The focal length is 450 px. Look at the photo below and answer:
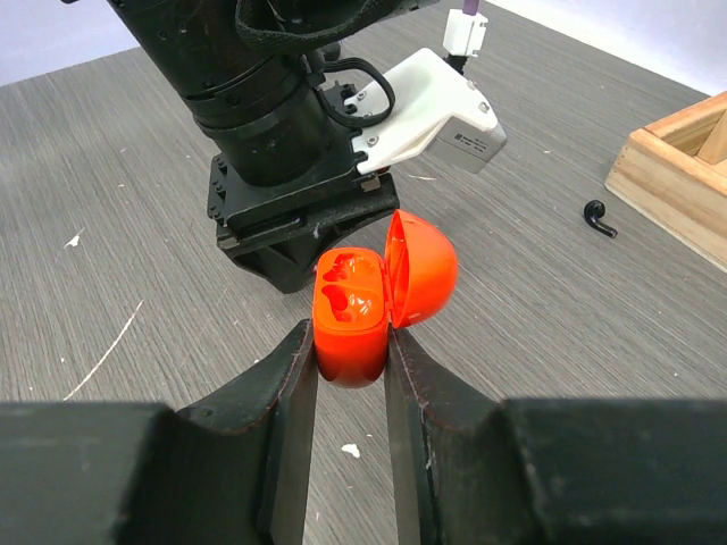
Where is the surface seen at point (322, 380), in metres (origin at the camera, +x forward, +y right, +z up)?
(0.273, -0.022, -0.063)

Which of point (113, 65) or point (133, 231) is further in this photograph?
point (113, 65)

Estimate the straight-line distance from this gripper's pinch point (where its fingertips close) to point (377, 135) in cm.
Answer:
11.4

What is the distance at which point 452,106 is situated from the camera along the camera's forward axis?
0.205 meters

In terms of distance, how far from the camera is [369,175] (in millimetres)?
215

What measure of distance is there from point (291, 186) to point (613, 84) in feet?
1.436

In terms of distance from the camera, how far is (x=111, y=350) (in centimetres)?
29.0

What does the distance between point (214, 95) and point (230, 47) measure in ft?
0.069

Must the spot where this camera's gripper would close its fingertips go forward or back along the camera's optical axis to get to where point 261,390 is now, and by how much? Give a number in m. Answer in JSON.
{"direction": "back", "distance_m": 0.062}

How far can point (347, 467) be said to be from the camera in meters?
0.240

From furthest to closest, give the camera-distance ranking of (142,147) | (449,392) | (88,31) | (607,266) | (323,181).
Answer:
(88,31) → (142,147) → (607,266) → (323,181) → (449,392)

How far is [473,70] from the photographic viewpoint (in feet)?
1.663

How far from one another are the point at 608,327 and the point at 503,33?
44.0 centimetres

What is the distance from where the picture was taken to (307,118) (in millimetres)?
204

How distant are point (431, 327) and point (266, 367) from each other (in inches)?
8.09

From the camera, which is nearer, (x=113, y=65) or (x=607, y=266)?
(x=607, y=266)

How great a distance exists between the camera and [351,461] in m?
0.242

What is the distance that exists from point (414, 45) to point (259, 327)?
0.428 metres

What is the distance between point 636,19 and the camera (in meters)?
0.509

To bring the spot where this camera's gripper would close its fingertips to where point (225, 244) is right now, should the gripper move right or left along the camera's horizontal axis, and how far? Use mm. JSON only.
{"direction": "left", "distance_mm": 66}

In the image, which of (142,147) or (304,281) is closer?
(304,281)

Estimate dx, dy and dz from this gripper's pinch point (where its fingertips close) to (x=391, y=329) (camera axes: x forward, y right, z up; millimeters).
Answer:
(-17, 12, 2)

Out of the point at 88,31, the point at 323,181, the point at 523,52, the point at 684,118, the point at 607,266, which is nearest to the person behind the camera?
the point at 323,181

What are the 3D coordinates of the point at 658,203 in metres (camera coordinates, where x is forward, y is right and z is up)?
(0.338, 0.230, 0.056)

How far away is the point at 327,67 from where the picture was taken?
0.701 ft

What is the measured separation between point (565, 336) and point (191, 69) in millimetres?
258

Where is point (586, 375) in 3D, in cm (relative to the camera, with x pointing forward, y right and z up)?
(27.0, 14.0, -5.9)
